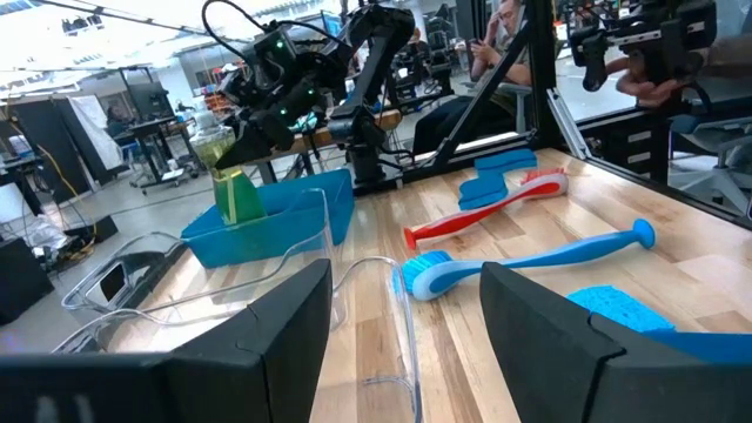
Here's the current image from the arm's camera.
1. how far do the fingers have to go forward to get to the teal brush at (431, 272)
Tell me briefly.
26.2 cm.
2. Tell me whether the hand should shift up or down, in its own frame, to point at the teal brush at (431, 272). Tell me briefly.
The gripper should go down.
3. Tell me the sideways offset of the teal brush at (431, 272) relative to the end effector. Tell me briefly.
Approximately 4.5 cm right.
